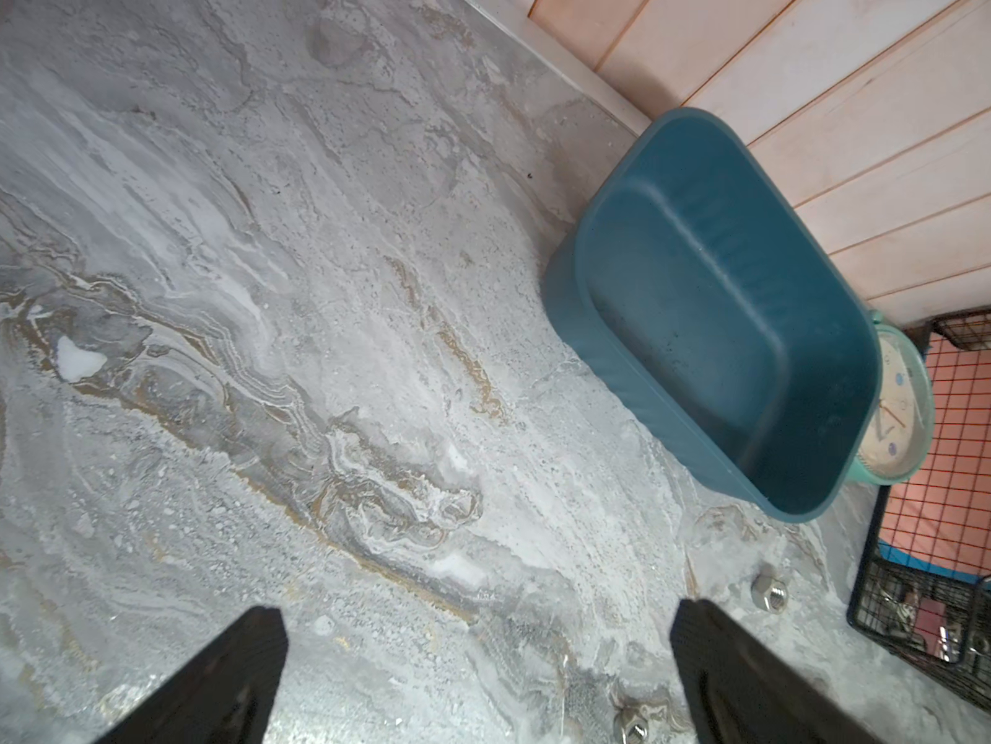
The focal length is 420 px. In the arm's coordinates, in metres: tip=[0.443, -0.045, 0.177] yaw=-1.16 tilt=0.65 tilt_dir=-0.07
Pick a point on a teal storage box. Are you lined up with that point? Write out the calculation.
Teal storage box: at (698, 298)
Going straight down, the gripper lands at: (389, 498)
Error right in the picture ~ 0.240 m
Error up in the picture ~ 0.133 m
Picture right, in the arm's axes = (cos(yaw), sin(yaw)) = (cos(-1.16), sin(-1.16)) = (0.399, -0.917)
Picture up, in the arm's axes = (-sin(yaw), cos(yaw)) = (0.917, 0.399)
Move = error right * picture right + error up * picture up = 0.240 * (0.399, -0.917) + 0.133 * (0.917, 0.399) = (0.218, -0.167) m
Target = tip + move = (0.443, -0.045) + (0.218, -0.167) = (0.661, -0.212) m
Distance to move = sqrt(0.218**2 + (-0.167)**2) = 0.275 m
Lined up (within 0.02 m)? 0.275 >= 0.02, so no
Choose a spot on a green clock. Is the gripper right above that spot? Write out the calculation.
Green clock: at (896, 440)
Going straight down, the gripper lands at: (389, 498)
Error right in the picture ~ 0.419 m
Error up in the picture ~ 0.026 m
Picture right, in the arm's axes = (cos(yaw), sin(yaw)) = (cos(-1.16), sin(-1.16)) = (0.399, -0.917)
Picture up, in the arm's axes = (-sin(yaw), cos(yaw)) = (0.917, 0.399)
Move = error right * picture right + error up * picture up = 0.419 * (0.399, -0.917) + 0.026 * (0.917, 0.399) = (0.191, -0.374) m
Target = tip + move = (0.443, -0.045) + (0.191, -0.374) = (0.634, -0.419) m
Distance to move = sqrt(0.191**2 + (-0.374)**2) = 0.420 m
Lined up (within 0.02 m)? 0.420 >= 0.02, so no
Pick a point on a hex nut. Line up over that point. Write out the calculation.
Hex nut: at (768, 590)
Going straight down, the gripper lands at: (389, 498)
Error right in the picture ~ 0.288 m
Error up in the picture ~ -0.081 m
Picture right, in the arm's axes = (cos(yaw), sin(yaw)) = (cos(-1.16), sin(-1.16)) = (0.399, -0.917)
Picture up, in the arm's axes = (-sin(yaw), cos(yaw)) = (0.917, 0.399)
Move = error right * picture right + error up * picture up = 0.288 * (0.399, -0.917) + (-0.081) * (0.917, 0.399) = (0.041, -0.296) m
Target = tip + move = (0.443, -0.045) + (0.041, -0.296) = (0.484, -0.341) m
Distance to move = sqrt(0.041**2 + (-0.296)**2) = 0.299 m
Lined up before moving (within 0.02 m)? 0.299 >= 0.02, so no
